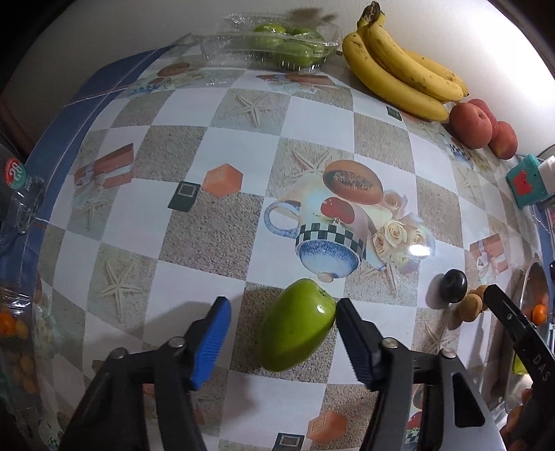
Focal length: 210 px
The green oval fruit at (295, 326) is how far from the camera?
=> Around 3.9 inches
Length of the straight line joining the point at (164, 196) and the green oval fruit at (295, 326)?
=> Around 5.3 inches
From the camera's point of view, is the point at (328, 309) or the point at (376, 253) farther away?
=> The point at (376, 253)
Compute the depth of the point at (375, 179) in camera coordinates.
=> Around 6.5 inches
What's the camera depth reading for the point at (305, 139)?
=> Around 6.6 inches
